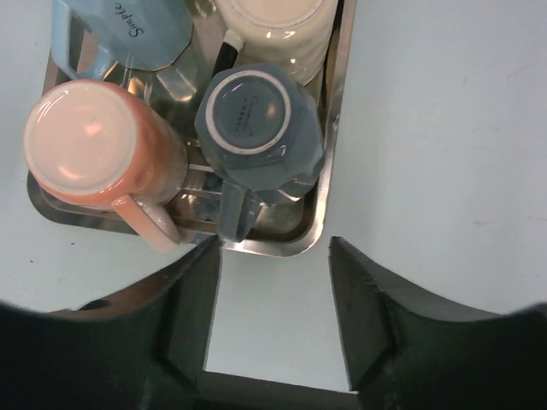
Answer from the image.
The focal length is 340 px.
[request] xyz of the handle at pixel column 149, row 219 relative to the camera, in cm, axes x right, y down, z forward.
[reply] (-8.9, 0.9, 23.2)
